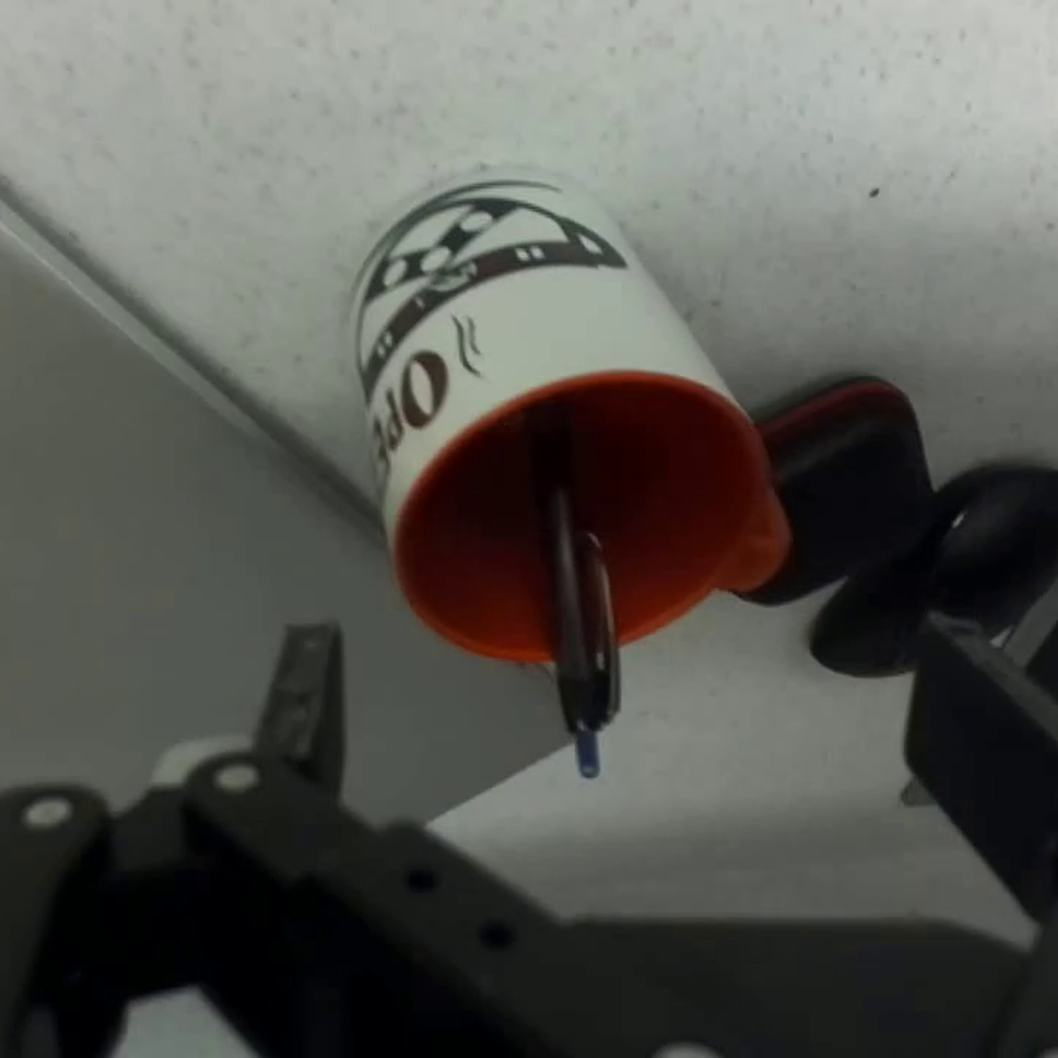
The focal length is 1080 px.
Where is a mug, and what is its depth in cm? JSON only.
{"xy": [517, 318], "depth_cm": 22.4}
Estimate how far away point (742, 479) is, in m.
0.234
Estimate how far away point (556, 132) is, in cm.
27.4
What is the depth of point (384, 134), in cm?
26.8
